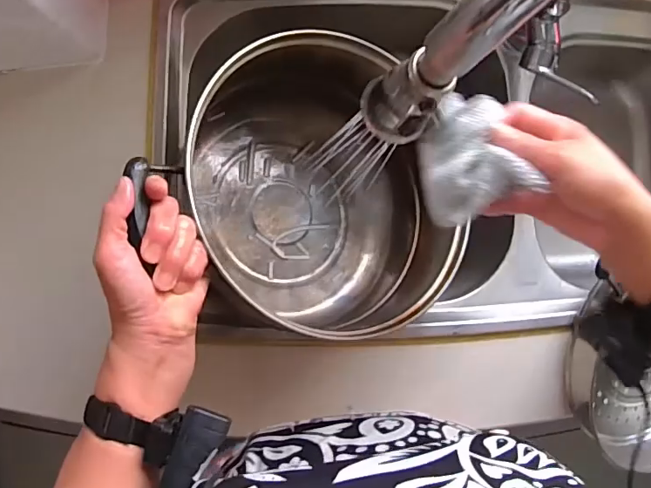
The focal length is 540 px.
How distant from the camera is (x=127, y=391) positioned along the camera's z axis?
0.349 meters

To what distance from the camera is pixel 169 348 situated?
14.37 inches

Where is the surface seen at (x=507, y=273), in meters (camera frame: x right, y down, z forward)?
(0.202, 0.038, 0.573)

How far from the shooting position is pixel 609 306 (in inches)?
13.44

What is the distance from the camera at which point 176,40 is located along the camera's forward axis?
54.5 centimetres

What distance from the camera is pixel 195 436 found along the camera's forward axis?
0.343m

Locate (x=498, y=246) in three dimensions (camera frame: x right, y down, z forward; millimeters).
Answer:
(203, 8, 608)

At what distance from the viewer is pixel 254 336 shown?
0.681 meters

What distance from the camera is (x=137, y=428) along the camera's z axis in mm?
344

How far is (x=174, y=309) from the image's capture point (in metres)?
0.365

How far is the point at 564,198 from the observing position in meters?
0.344
